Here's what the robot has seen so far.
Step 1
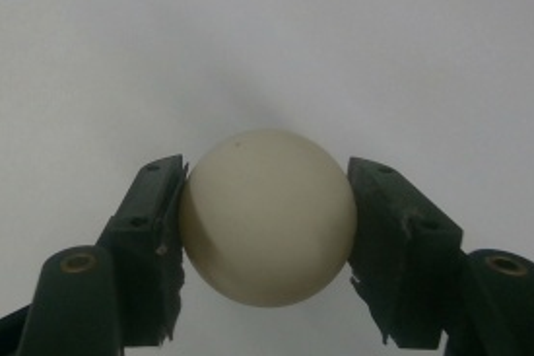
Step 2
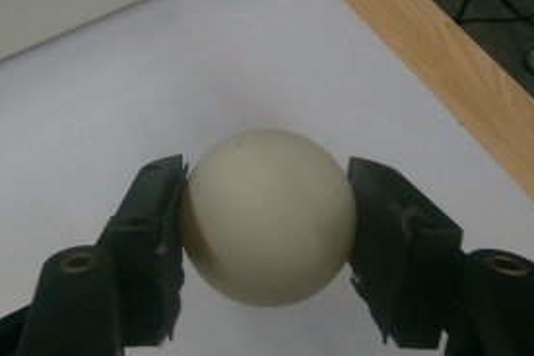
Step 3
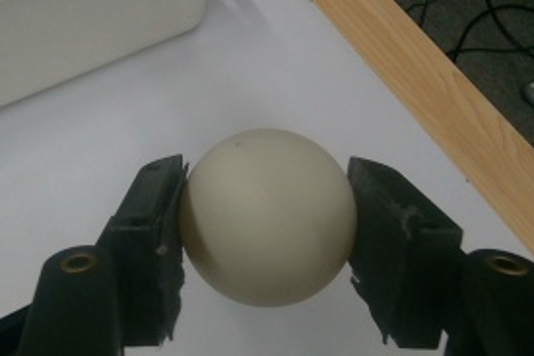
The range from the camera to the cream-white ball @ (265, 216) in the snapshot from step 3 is 82 millimeters.
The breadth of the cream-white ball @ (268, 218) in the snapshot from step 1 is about 38 millimeters.
